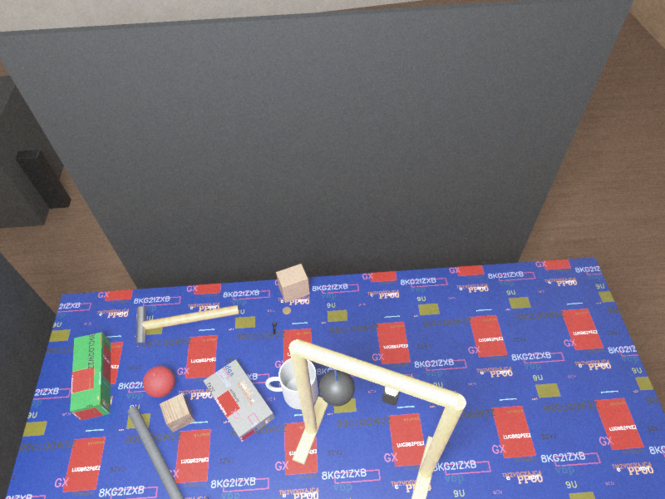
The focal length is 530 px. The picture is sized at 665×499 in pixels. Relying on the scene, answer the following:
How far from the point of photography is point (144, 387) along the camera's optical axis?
50.81 inches

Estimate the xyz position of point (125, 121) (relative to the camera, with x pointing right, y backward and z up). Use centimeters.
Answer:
(-58.0, -148.9, 35.8)

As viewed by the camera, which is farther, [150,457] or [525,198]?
[525,198]

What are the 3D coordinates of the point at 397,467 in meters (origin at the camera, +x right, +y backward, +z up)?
(0.149, -1.213, -0.498)

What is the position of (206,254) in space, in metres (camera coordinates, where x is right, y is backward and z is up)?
(-0.476, -2.006, -0.017)

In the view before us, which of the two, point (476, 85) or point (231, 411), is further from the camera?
point (476, 85)

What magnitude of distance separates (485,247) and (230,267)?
3.305 ft

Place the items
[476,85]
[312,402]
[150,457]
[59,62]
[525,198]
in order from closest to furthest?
1. [312,402]
2. [150,457]
3. [59,62]
4. [476,85]
5. [525,198]

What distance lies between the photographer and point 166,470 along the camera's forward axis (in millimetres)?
1200

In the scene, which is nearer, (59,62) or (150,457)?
(150,457)

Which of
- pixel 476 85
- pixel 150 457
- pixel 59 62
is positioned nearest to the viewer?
pixel 150 457

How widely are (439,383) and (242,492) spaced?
1.747 feet

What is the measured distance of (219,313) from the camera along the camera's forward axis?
1.440 metres

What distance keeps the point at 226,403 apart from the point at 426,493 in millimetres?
501

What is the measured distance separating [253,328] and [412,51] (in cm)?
84.0

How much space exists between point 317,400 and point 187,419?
1.022 feet

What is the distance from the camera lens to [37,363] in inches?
59.16

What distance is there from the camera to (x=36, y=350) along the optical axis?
150.3 centimetres

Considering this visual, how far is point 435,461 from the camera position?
108.3cm

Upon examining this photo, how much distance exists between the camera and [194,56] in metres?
1.340

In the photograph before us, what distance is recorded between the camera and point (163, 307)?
4.863 ft

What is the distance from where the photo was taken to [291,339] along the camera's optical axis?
55.60 inches

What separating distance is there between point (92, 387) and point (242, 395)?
359 mm
